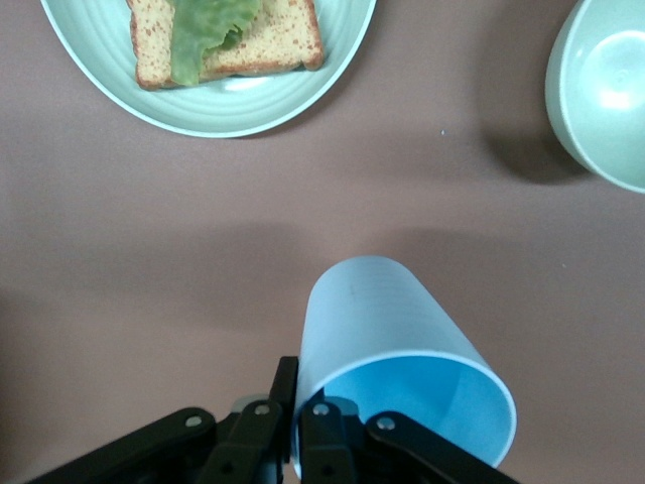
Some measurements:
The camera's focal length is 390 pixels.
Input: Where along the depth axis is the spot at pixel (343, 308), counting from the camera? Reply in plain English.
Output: The spot at pixel (343, 308) is at a depth of 15 cm.
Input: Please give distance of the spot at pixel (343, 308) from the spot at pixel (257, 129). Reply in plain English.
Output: As the crow flies, the spot at pixel (343, 308) to the spot at pixel (257, 129) is 14 cm.
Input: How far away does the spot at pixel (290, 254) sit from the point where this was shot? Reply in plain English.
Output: Seen from the camera, the spot at pixel (290, 254) lies at a depth of 29 cm.
